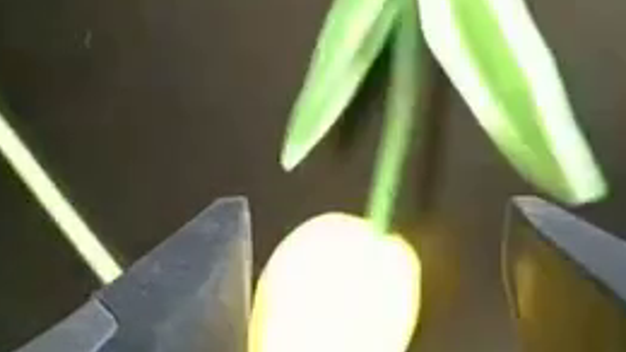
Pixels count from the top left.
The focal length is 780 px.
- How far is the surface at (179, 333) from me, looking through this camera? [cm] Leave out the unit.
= 6.8
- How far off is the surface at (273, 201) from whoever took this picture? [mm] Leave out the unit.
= 197
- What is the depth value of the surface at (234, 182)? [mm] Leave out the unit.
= 201
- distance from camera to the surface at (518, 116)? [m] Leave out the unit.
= 0.170
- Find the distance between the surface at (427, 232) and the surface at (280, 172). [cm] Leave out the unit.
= 4.0
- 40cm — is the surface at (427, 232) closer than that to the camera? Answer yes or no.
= yes
